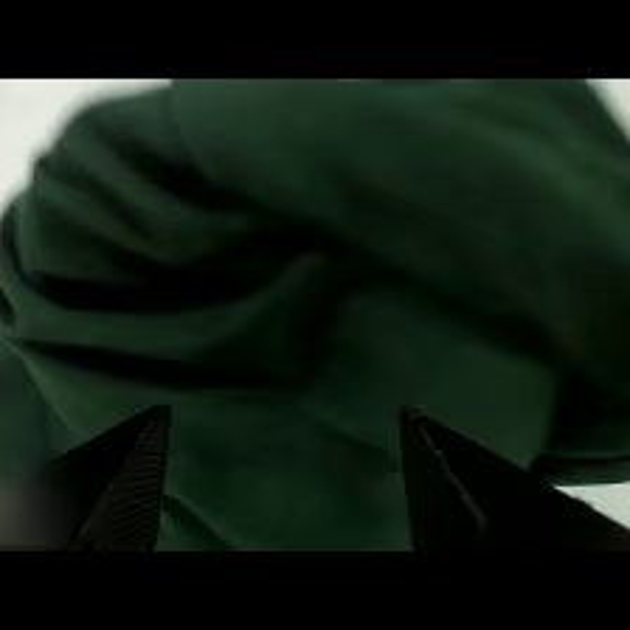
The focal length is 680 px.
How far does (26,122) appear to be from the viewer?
0.259m

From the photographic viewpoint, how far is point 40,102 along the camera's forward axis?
25.9cm

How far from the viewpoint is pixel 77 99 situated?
0.844 feet

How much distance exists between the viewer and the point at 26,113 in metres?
0.259

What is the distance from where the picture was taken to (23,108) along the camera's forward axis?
0.851 feet
